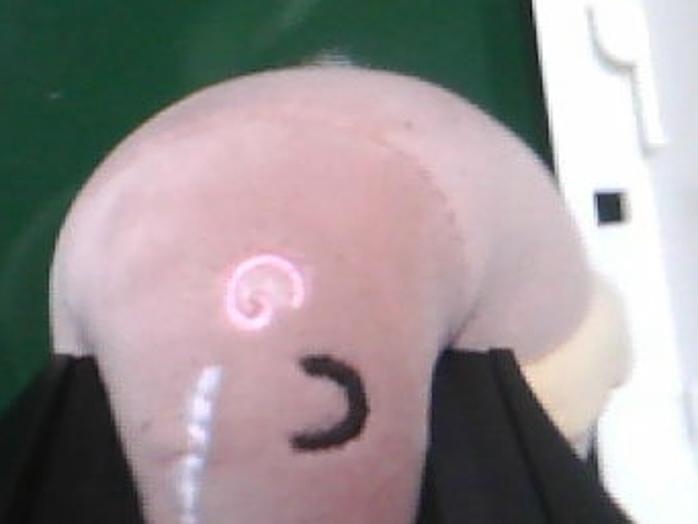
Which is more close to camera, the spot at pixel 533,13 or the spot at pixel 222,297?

The spot at pixel 222,297

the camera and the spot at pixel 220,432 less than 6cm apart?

No

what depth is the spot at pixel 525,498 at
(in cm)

9.0cm

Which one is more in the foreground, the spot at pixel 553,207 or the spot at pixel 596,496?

The spot at pixel 596,496

